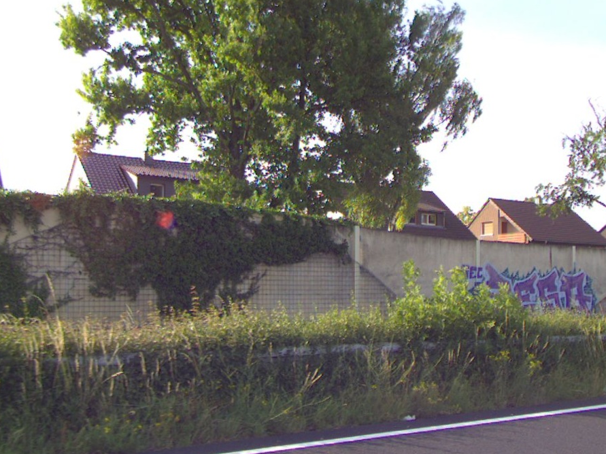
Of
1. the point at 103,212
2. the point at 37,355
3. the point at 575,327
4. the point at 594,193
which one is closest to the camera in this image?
the point at 37,355

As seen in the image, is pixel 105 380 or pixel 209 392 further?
pixel 209 392

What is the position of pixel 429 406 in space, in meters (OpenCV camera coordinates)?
(1.41, 1.94, 7.47)

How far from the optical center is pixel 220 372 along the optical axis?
23.2 feet

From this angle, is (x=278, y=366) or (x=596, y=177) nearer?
(x=278, y=366)

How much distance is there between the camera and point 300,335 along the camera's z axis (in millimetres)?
7706

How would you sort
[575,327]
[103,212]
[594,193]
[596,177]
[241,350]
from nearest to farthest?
[241,350] → [575,327] → [103,212] → [594,193] → [596,177]

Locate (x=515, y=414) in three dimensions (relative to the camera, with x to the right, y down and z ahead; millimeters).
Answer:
(2330, 1993, 7379)

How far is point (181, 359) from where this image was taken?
22.2 ft

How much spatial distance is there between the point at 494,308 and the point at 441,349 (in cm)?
125

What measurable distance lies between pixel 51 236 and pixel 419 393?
13.4 metres

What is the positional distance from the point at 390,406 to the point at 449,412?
0.64 metres

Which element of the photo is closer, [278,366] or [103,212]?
[278,366]

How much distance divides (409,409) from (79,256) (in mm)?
13331

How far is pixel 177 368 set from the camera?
22.3 feet

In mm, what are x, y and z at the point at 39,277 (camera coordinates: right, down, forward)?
(-7164, 1316, 17804)

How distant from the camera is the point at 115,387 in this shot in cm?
635

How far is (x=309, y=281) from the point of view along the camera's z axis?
2259 cm

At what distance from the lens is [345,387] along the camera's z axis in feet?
25.5

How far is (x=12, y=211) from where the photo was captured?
17.5m

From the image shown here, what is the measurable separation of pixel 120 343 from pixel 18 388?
1059mm

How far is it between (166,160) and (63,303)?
29448 mm

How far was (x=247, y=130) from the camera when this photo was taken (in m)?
25.6
